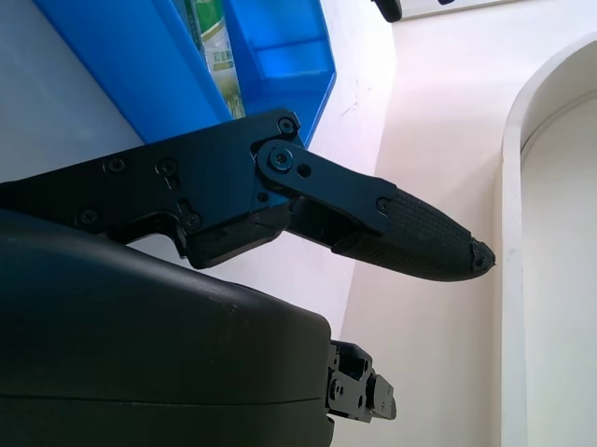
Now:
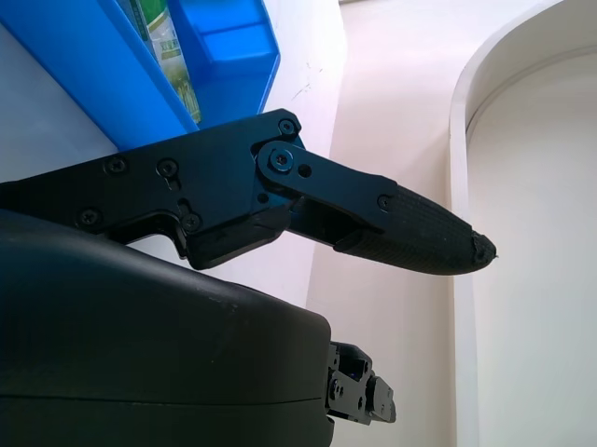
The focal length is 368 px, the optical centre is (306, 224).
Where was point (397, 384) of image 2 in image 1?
[432, 422]
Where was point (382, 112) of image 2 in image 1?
[429, 132]
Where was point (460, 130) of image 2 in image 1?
[514, 155]
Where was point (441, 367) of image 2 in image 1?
[482, 409]
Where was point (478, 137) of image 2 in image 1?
[533, 161]
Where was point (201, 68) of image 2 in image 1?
[253, 84]
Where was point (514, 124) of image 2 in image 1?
[574, 151]
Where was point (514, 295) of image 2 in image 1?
[568, 338]
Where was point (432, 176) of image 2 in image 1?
[479, 201]
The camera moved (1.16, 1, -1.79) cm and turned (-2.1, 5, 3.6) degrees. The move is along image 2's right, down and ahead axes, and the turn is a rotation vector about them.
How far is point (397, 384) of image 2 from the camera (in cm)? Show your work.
Same point in image 1: (432, 422)
Lens distortion: small
Corrected for the turn = (432, 422) rotated by (2.1, -5, -3.6) degrees = (406, 393)
Shift in x = 406 - 397 = 9 px, too small to triangulate
Estimated depth: about 61.4 cm
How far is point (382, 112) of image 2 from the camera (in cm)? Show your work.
Same point in image 1: (429, 132)
Lens distortion: small
Corrected for the turn = (429, 132) rotated by (2.1, -5, -3.6) degrees = (389, 113)
Shift in x = 389 - 382 = 7 px, too small to triangulate
Estimated depth: about 82.4 cm
